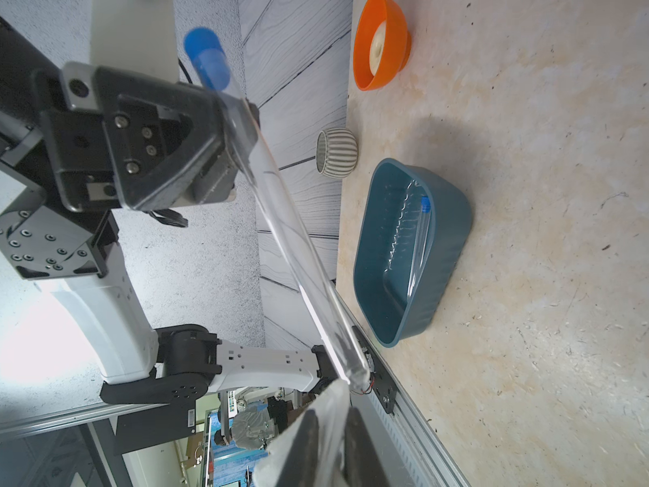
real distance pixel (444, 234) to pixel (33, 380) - 93 centimetres
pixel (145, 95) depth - 13 centimetres
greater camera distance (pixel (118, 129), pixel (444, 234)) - pixel (444, 234)
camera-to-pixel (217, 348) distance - 43 centimetres
